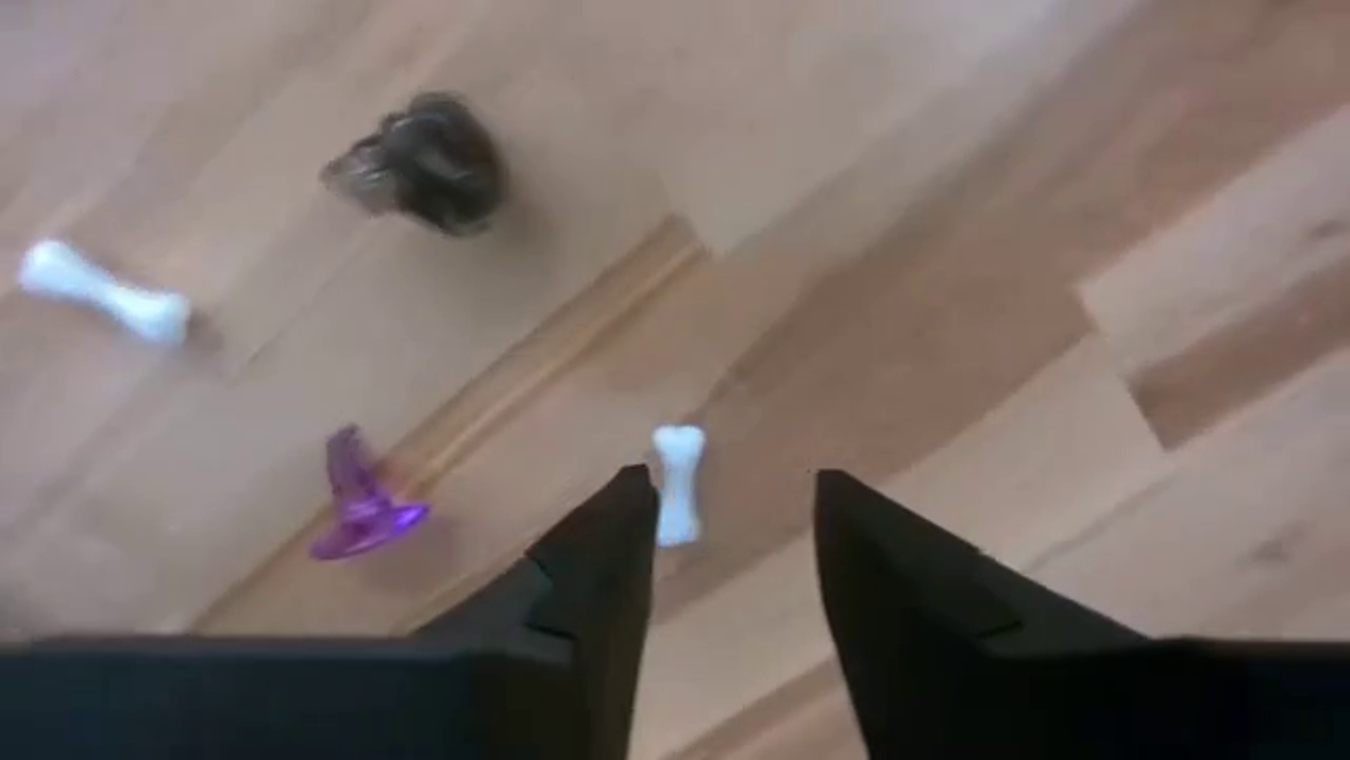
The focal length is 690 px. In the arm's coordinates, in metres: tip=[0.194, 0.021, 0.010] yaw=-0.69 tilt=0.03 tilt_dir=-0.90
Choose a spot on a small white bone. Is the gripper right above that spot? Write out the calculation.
Small white bone: pixel (678, 484)
Spot straight below the gripper: (727, 433)
Error right in the picture ≈ -0.010 m
Error up in the picture ≈ -0.010 m
Picture right, in the arm's axes = (cos(yaw), sin(yaw)) = (cos(-0.69), sin(-0.69)) = (0.771, -0.637)
Picture up, in the arm's axes = (-sin(yaw), cos(yaw)) = (0.637, 0.771)
Move = error right × picture right + error up × picture up = -0.010 × (0.771, -0.637) + (-0.010) × (0.637, 0.771) = (-0.014, -0.001) m
Goal = tip + move = (0.194, 0.021) + (-0.014, -0.001) = (0.180, 0.020) m
Length of the move = √((-0.014)² + (-0.001)²) = 0.014 m
Lined up (within 0.02 m)? 0.014 < 0.02, so yes
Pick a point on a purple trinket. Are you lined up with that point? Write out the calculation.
Purple trinket: pixel (363, 503)
Spot straight below the gripper: (727, 433)
Error right in the picture ≈ -0.073 m
Error up in the picture ≈ -0.012 m
Picture right, in the arm's axes = (cos(yaw), sin(yaw)) = (cos(-0.69), sin(-0.69)) = (0.771, -0.637)
Picture up, in the arm's axes = (-sin(yaw), cos(yaw)) = (0.637, 0.771)
Move = error right × picture right + error up × picture up = -0.073 × (0.771, -0.637) + (-0.012) × (0.637, 0.771) = (-0.064, 0.037) m
Goal = tip + move = (0.194, 0.021) + (-0.064, 0.037) = (0.130, 0.058) m
Length of the move = √((-0.064)² + 0.037²) = 0.074 m
Lined up (within 0.02 m)? 0.074 ≥ 0.02, so no
